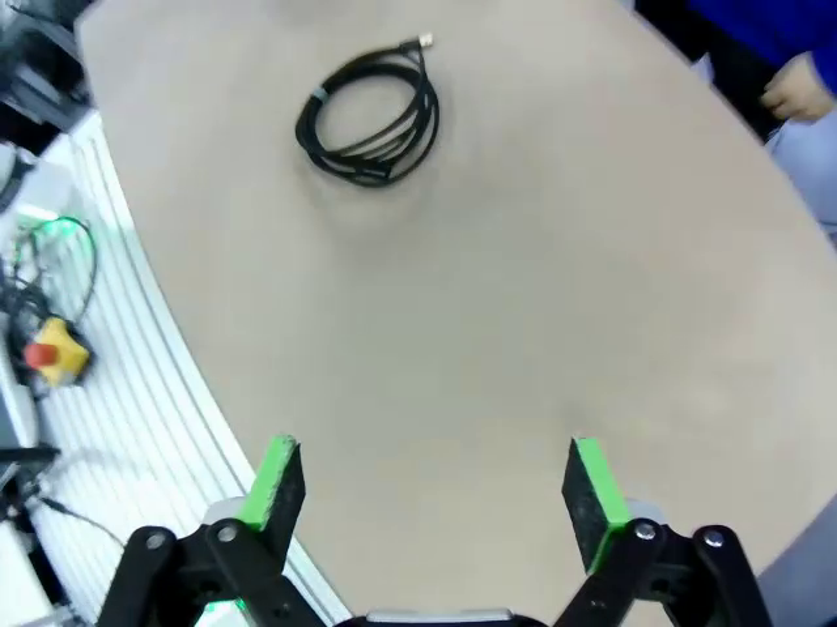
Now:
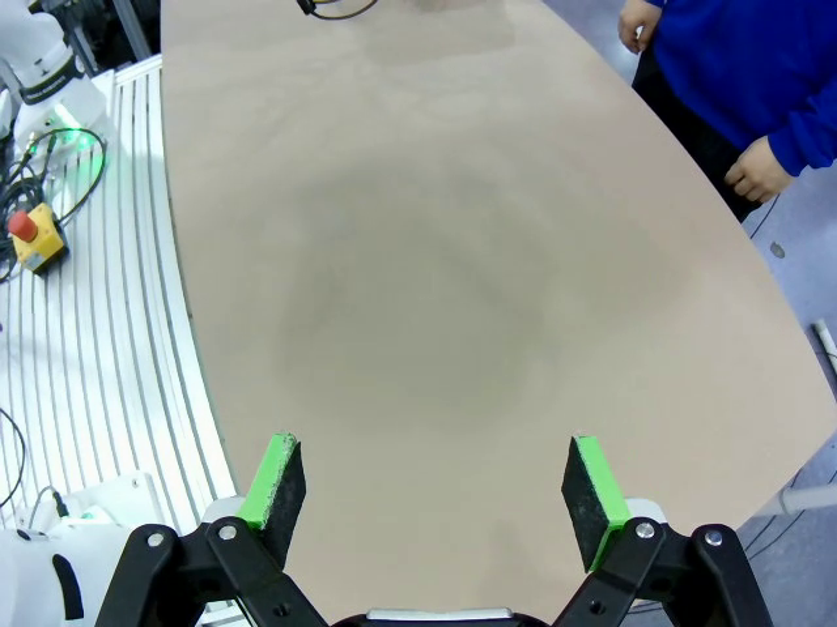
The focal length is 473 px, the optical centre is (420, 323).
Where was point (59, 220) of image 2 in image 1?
[74, 323]
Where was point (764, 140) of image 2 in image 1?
[804, 58]
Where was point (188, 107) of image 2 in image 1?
[152, 197]
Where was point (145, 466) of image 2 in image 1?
hidden
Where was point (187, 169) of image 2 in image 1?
[177, 280]
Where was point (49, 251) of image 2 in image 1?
[75, 364]
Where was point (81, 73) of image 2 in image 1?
[32, 164]
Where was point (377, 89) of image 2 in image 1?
[352, 118]
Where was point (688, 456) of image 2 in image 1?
[751, 485]
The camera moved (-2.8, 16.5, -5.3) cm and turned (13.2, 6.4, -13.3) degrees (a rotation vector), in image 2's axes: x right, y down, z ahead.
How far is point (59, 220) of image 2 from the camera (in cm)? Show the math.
In image 1: (74, 323)
Lens distortion: too large to triangulate
Depth ≈ 59.7 cm
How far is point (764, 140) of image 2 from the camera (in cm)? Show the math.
In image 1: (804, 58)
Lens distortion: too large to triangulate
Depth ≈ 56.6 cm
